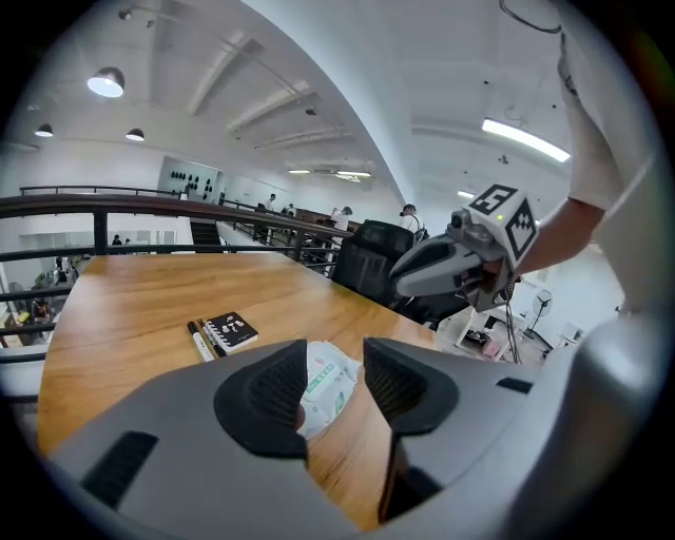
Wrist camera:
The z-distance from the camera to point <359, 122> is 1.32 metres.
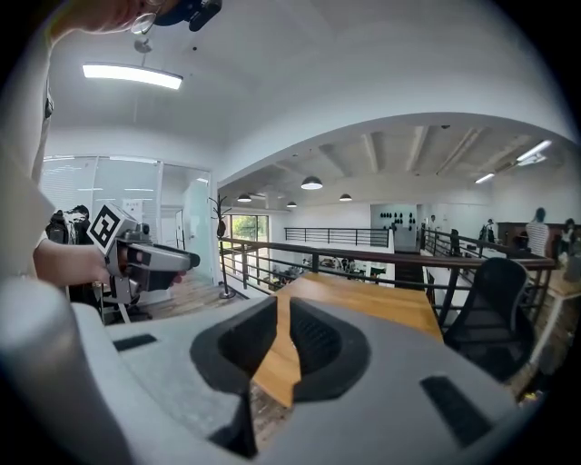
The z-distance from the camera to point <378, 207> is 5.90 metres.
